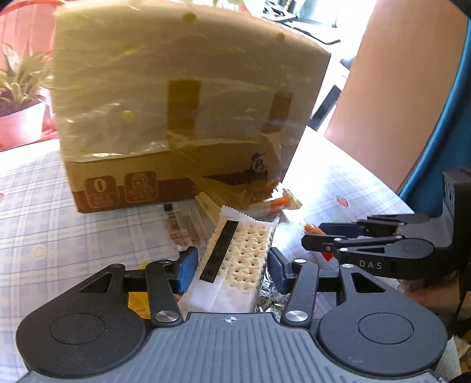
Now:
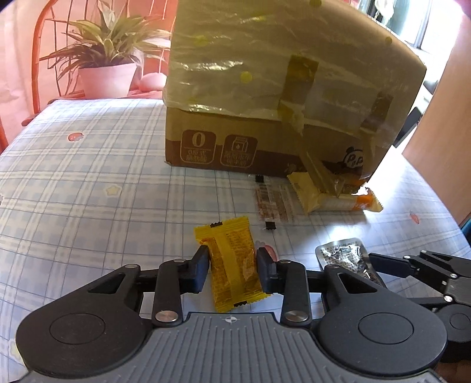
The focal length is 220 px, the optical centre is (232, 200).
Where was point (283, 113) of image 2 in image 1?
[171, 143]
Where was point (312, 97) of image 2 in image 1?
[200, 118]
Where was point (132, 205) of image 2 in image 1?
[58, 263]
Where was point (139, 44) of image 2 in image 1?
[44, 82]
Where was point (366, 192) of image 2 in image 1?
[280, 194]
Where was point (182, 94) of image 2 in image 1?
[73, 147]
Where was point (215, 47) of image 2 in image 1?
[91, 94]
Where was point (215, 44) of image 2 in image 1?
[91, 90]
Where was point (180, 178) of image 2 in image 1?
[93, 225]
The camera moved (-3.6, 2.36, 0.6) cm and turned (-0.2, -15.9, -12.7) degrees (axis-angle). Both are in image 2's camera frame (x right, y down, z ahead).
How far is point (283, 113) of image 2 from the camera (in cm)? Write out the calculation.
In image 1: (171, 143)
Lens distortion: too large to triangulate
Depth: about 19.9 cm
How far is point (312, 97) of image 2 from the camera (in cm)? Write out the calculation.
In image 1: (200, 118)
Lens distortion: too large to triangulate
Depth: about 18.8 cm
